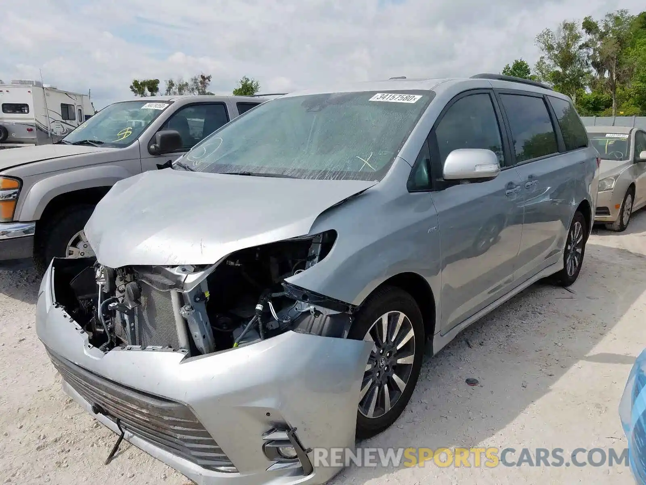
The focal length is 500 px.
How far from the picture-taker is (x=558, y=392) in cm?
314

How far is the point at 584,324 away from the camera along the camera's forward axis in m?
4.18

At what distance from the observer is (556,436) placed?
2.72 meters

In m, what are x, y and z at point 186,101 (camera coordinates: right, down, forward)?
(-1.58, -1.63, 5.80)

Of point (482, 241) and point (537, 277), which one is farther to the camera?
point (537, 277)

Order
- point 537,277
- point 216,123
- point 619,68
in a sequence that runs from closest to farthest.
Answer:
point 537,277
point 216,123
point 619,68

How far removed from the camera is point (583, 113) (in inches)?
1473

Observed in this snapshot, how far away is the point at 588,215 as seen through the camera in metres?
5.08

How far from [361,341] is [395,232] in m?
0.59

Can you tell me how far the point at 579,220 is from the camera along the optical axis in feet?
16.1

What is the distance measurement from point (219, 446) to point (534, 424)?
1791 mm

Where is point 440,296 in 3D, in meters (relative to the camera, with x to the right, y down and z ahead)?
(0.67, 0.31, 2.88)

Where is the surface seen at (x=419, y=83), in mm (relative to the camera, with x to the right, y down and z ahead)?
(642, -1062, 3346)

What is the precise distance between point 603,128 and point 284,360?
889 cm

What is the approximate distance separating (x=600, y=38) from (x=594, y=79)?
6.39m

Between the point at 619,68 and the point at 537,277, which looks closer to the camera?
the point at 537,277

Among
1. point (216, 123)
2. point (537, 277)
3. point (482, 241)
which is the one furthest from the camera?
point (216, 123)

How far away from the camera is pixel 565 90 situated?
3753 cm

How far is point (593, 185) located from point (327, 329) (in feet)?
13.3

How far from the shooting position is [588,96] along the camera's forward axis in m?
42.0

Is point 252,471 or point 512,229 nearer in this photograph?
point 252,471

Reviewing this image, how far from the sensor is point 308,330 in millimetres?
2123

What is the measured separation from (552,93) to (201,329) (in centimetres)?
412
